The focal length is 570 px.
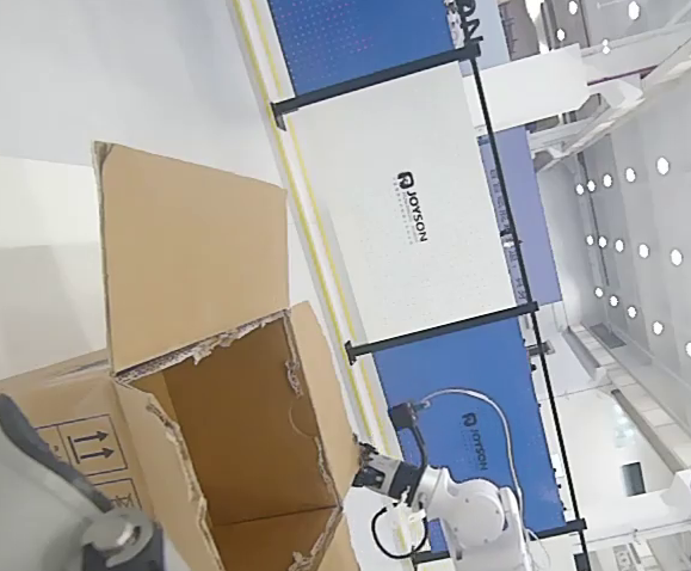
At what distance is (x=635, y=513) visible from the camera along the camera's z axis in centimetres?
546.8

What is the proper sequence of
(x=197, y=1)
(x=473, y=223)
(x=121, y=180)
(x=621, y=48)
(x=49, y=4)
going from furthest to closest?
(x=621, y=48), (x=473, y=223), (x=197, y=1), (x=49, y=4), (x=121, y=180)

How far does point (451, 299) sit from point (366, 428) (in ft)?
3.117

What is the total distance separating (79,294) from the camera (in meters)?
0.574

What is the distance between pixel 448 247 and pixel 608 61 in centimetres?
401.7

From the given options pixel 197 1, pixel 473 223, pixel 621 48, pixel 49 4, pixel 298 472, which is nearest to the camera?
pixel 298 472

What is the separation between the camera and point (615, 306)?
741.0 cm

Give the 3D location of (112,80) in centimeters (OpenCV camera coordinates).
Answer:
(-69.1, -61.0, 195.2)

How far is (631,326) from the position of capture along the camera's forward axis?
7.367 m

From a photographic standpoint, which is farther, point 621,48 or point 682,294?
point 682,294

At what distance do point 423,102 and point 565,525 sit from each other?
268.0cm

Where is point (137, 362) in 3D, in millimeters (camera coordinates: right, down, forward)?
(-117, 44, 346)

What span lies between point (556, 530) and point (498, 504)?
3122 mm

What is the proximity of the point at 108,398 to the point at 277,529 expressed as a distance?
0.342 metres

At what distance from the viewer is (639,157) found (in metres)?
7.149

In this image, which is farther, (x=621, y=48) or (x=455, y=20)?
(x=621, y=48)

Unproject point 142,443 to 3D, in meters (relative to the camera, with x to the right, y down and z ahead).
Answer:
(-0.111, 0.087, 0.327)

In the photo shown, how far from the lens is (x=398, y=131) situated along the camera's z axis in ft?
10.589

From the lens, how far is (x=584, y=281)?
24.524 ft

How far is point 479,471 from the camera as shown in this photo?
3.418 meters

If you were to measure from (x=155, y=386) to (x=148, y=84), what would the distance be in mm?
1778

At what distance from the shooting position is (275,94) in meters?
3.371

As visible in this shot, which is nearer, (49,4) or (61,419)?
(61,419)
